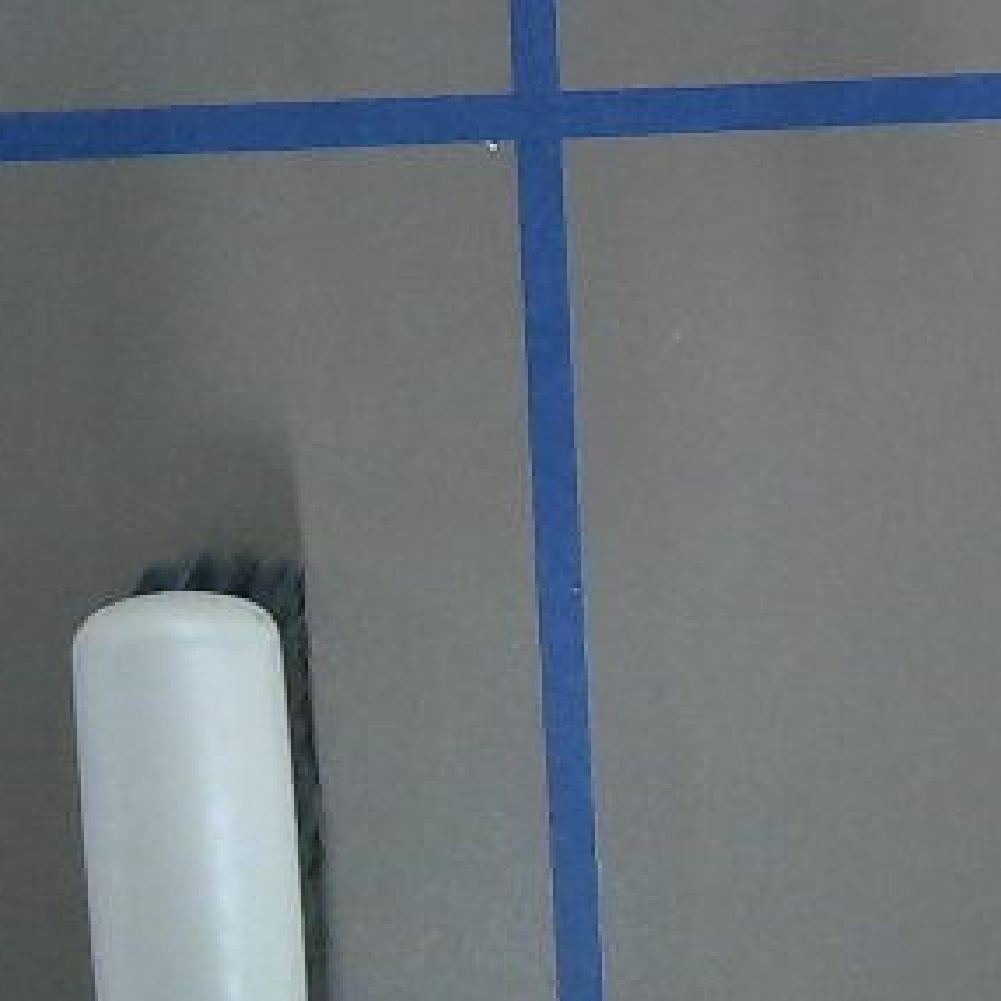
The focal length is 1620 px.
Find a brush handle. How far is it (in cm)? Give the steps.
Location: (180, 670)
Opposite edges: (96, 963), (302, 948)
Size in pixels = sqrt((302 - 96)^2 + (963 - 948)^2) = 207 px
Real size ≈ 3.7 cm
Distance = focal length * real size / size in pixels = 1620 * 3.7 / 207 = 29.0 cm
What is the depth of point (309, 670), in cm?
35.1
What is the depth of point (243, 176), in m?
0.341
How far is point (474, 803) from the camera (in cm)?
35.5
